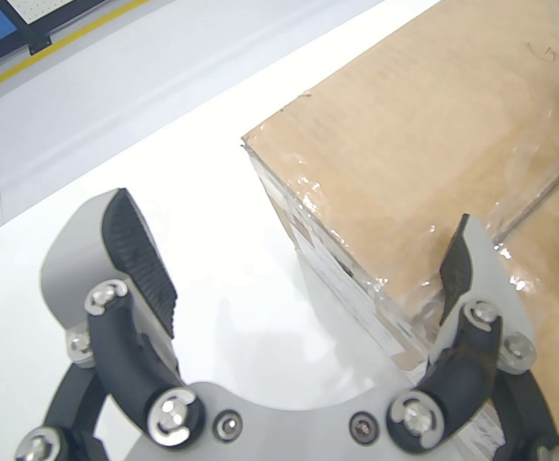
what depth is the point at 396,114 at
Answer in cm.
15.2
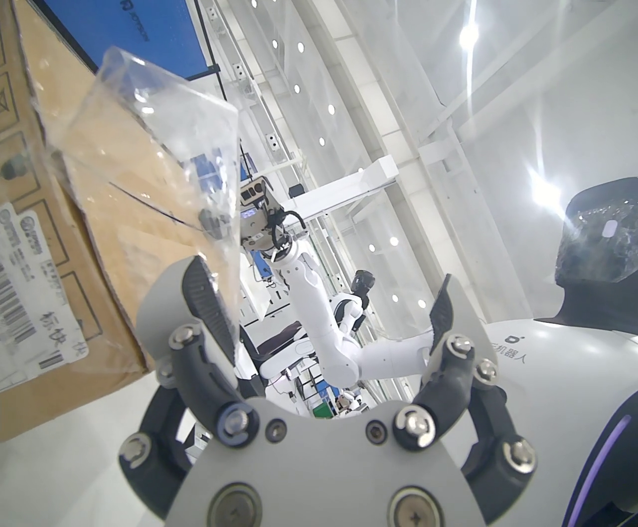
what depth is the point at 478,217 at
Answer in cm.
499.7
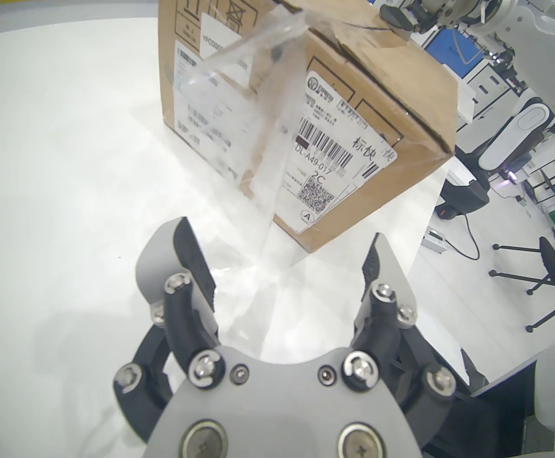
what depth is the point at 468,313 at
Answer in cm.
135.8
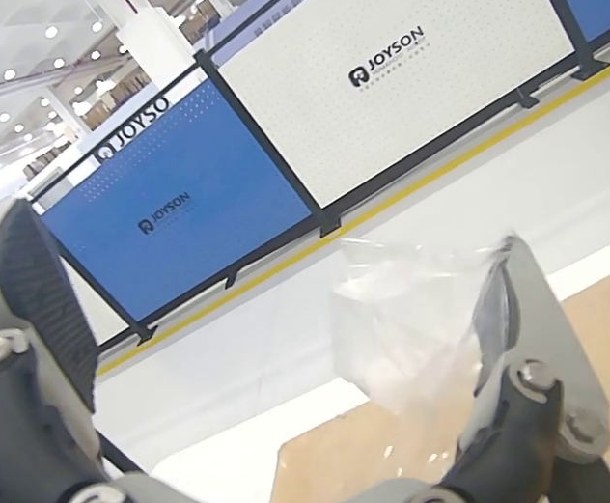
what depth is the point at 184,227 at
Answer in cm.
274.9
